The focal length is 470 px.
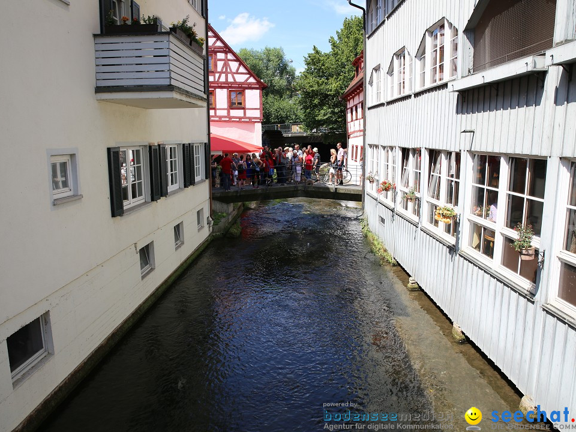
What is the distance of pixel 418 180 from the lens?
10802 millimetres

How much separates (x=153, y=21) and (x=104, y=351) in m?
6.06

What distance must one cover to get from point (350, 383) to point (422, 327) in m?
2.38

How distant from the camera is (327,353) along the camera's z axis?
25.7 ft

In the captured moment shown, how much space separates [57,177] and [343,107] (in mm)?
38244

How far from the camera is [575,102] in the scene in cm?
469

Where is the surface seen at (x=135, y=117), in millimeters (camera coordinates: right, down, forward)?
(-3088, -1983, 9355)

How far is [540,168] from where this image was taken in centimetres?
557

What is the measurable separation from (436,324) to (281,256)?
658cm

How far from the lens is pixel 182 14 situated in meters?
13.2

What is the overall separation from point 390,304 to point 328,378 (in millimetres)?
3392

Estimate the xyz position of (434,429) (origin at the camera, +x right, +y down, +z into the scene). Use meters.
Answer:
(1.76, 2.58, 5.64)

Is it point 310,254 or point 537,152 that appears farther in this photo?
point 310,254

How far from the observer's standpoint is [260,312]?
9.77 m

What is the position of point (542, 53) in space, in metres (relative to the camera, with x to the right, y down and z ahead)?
(2.76, -1.77, 5.10)

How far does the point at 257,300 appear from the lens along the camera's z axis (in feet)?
34.4

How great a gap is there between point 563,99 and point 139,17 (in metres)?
8.18

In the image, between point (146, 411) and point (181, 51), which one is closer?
point (146, 411)

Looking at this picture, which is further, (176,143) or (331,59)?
(331,59)

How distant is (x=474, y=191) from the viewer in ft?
24.3

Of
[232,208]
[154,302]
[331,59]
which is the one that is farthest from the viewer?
[331,59]

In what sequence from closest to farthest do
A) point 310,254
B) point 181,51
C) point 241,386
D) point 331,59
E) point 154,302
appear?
point 241,386
point 181,51
point 154,302
point 310,254
point 331,59

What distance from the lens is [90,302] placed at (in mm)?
7339
